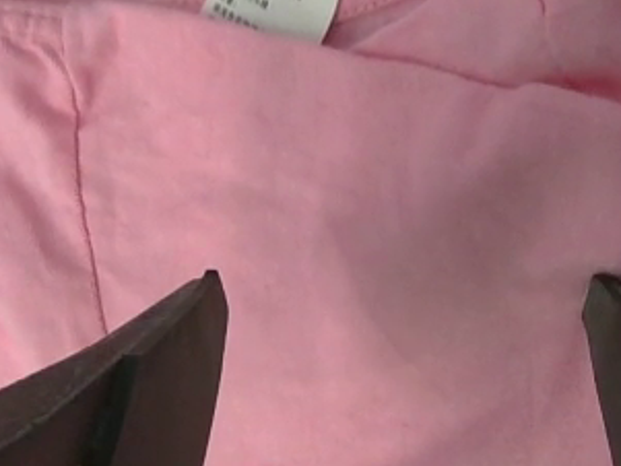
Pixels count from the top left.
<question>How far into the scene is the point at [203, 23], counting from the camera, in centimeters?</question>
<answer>17.6 centimeters.</answer>
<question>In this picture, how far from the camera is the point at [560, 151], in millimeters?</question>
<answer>138 millimeters.</answer>
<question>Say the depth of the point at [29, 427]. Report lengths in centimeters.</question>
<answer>8.7 centimeters.</answer>
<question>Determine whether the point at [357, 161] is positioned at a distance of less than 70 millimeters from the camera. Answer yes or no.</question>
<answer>No.</answer>
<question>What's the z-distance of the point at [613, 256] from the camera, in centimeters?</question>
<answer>13.8 centimeters.</answer>
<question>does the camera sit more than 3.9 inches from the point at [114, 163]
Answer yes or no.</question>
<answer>Yes.</answer>
